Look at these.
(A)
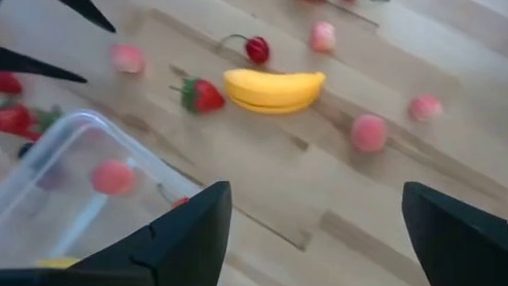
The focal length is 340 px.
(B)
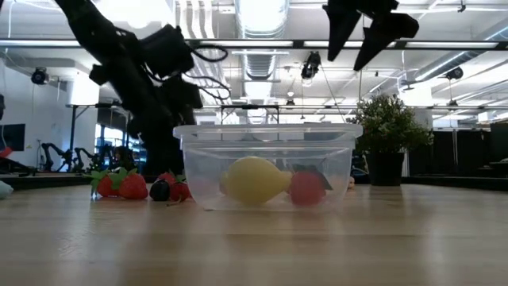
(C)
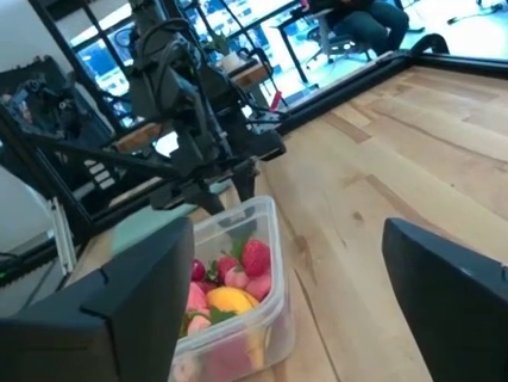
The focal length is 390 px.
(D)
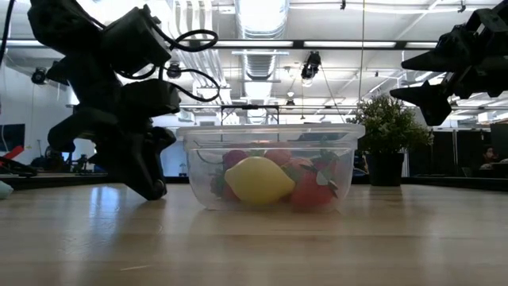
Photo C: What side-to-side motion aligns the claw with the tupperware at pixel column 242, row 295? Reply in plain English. Measured left/right from the fingertips, the tupperware at pixel column 242, row 295 sits 2.7 centimetres to the left.
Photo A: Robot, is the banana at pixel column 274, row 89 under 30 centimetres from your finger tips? yes
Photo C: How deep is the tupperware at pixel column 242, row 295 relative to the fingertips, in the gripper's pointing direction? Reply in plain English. The approach-axis offset between the TCP and the tupperware at pixel column 242, row 295 is 16.7 centimetres.
